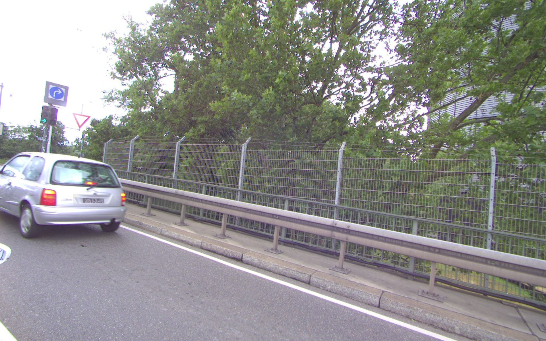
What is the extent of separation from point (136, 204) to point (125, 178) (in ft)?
1.79

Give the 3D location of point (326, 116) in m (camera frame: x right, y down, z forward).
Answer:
(1.28, -1.45, 6.93)

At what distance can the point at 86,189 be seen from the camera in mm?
4717

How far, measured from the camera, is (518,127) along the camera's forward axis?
603cm

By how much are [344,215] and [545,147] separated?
3958 millimetres

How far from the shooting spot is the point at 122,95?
1854cm

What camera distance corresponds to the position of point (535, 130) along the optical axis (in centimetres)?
562

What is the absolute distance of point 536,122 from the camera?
5.53 meters

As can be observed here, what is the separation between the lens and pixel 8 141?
4020 centimetres

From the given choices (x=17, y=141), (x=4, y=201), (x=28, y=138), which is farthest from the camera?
(x=28, y=138)

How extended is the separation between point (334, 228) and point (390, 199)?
2.35 metres

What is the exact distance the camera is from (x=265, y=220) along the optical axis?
17.7 feet

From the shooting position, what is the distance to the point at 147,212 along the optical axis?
788 cm

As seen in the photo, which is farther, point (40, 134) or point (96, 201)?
point (40, 134)

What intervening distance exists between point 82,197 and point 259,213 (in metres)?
3.04

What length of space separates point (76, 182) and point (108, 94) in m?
17.5

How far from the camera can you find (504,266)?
359cm

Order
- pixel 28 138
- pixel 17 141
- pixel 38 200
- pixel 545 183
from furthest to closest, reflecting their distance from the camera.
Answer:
pixel 28 138
pixel 17 141
pixel 545 183
pixel 38 200

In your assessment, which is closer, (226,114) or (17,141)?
(226,114)

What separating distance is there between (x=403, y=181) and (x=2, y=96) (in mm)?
30355

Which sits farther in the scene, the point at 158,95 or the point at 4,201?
the point at 158,95

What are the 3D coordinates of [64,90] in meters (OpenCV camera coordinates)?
(-10.46, -4.20, 13.97)

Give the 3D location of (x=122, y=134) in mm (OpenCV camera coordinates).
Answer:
(-8354, -2326, 15501)
